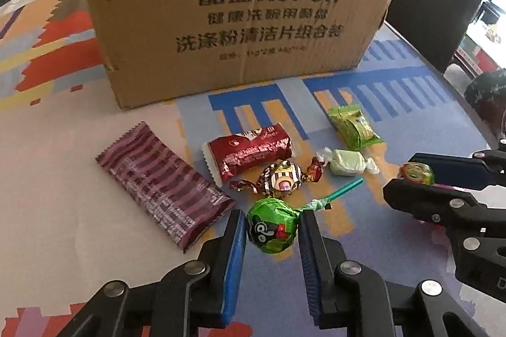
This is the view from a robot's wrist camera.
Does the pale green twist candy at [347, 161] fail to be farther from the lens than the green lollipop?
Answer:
No
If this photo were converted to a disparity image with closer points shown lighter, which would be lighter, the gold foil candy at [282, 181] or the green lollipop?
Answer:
The green lollipop
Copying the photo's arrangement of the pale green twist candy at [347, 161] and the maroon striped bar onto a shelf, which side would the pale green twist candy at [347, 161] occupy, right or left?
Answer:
Right
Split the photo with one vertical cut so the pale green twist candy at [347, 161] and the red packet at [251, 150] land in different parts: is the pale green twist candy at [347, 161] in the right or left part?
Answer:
Right
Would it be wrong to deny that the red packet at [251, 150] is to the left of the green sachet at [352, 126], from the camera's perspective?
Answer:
Yes
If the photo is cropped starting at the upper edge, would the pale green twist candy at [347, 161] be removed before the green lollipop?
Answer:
Yes
